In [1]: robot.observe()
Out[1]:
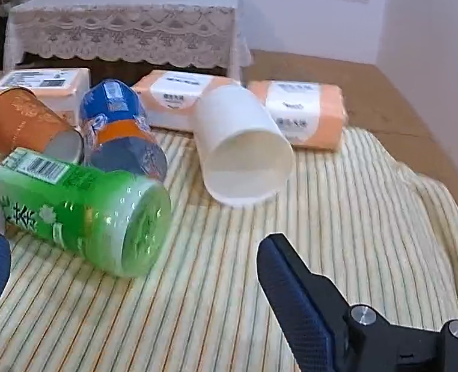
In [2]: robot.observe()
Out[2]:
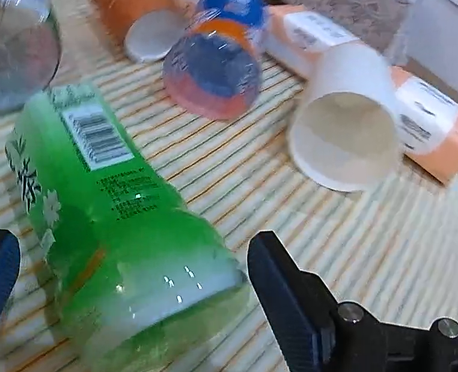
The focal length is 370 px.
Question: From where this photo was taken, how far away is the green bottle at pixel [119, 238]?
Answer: ~0.110 m

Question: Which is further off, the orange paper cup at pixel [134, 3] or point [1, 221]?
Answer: The orange paper cup at pixel [134, 3]

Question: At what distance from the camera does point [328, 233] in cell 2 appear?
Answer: ~0.224 m

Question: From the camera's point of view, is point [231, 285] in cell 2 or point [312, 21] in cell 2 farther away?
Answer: Point [312, 21] in cell 2

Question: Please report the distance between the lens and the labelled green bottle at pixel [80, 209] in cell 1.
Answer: ~0.206 m

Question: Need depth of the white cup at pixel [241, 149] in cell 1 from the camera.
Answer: ~0.284 m

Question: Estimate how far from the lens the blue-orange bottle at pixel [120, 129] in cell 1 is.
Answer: ~0.270 m

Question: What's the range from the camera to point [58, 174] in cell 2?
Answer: ~0.124 m

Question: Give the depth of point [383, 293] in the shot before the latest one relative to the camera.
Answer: ~0.245 m

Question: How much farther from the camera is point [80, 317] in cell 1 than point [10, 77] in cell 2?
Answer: 0.027 m

